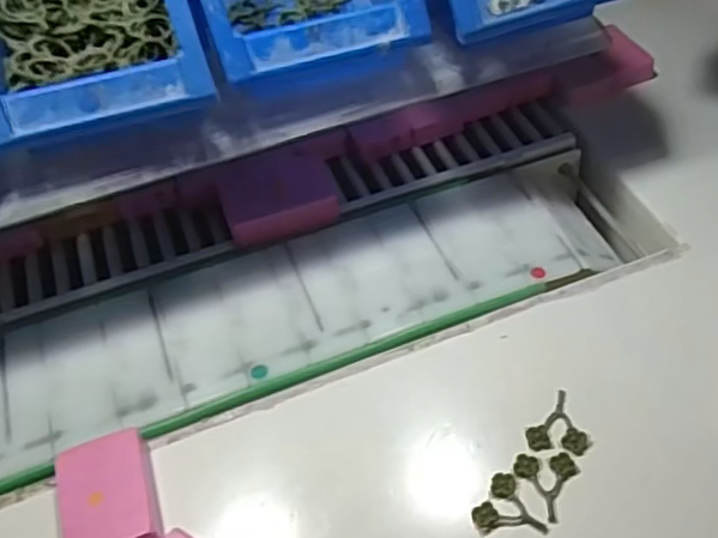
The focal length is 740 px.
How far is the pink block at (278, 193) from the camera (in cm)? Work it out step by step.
Edges: (223, 214), (333, 178)
Physical size: about 8.3 cm
Size in pixels = sqrt((333 - 223)^2 + (214 - 178)^2) = 116 px
Depth = focal length * physical size / size in pixels = 740 * 8.3 / 116 = 52.9 cm
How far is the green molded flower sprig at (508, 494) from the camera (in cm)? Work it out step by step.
Edges: (472, 523), (546, 524)
Physical size: about 3.9 cm
Size in pixels = sqrt((546 - 472)^2 + (524 - 523)^2) = 74 px
Depth = focal length * physical size / size in pixels = 740 * 3.9 / 74 = 39.0 cm
